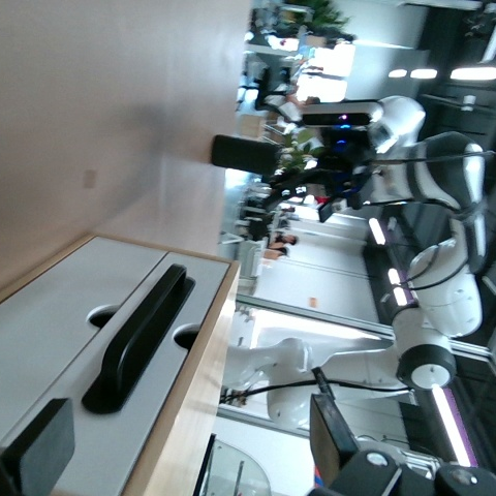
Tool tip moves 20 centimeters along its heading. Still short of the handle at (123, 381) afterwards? nope
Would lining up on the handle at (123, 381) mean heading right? nope
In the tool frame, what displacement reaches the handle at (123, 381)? 5.9 centimeters left / 4.3 centimeters down / 12.3 centimeters forward
